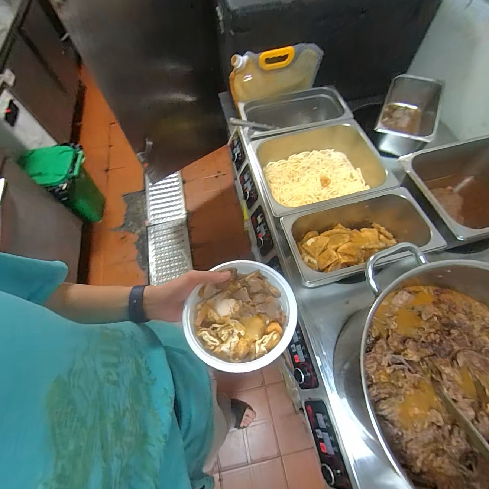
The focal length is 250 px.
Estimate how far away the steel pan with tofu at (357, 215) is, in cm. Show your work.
Opposite edges: (292, 254), (424, 213)
Actual size ~ 33.7 cm
Size in pixels = sqrt((424 - 292)**2 + (254 - 213)**2) = 138 px
Depth = focal length * actual size / size in pixels = 250 * 33.7 / 138 = 61.1 cm
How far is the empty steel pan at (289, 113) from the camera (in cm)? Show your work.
Opposite edges: (239, 126), (347, 103)
Actual size ~ 35.4 cm
Size in pixels = sqrt((347 - 239)**2 + (126 - 103)**2) = 110 px
Depth = focal length * actual size / size in pixels = 250 * 35.4 / 110 = 80.5 cm
